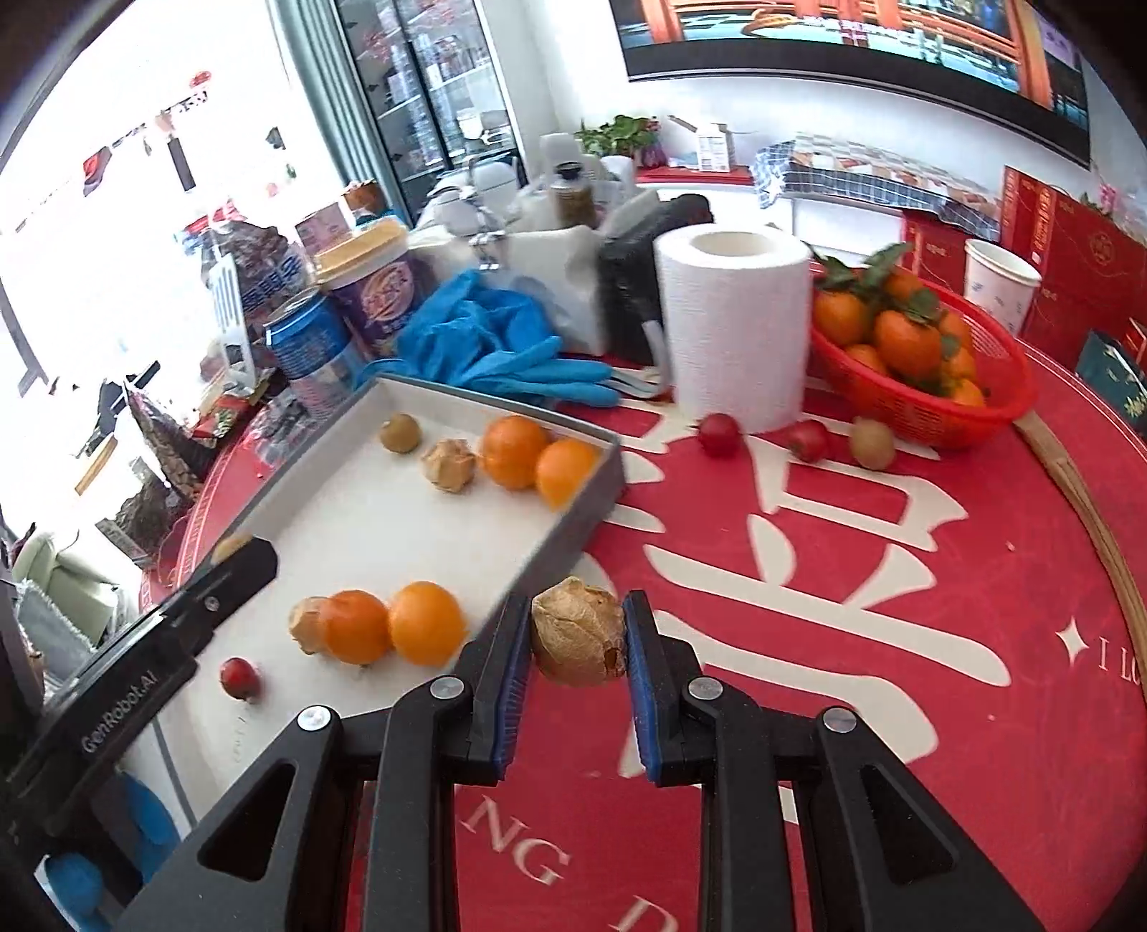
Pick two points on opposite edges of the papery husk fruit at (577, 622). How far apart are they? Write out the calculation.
Actual span ≈ 2.8 cm
Opposite edges: (576, 575), (580, 686)
Span in pixels = √((580 − 576)² + (686 − 575)²) = 111 px
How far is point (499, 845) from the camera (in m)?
0.123
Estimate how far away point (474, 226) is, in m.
0.258
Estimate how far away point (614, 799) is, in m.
0.130
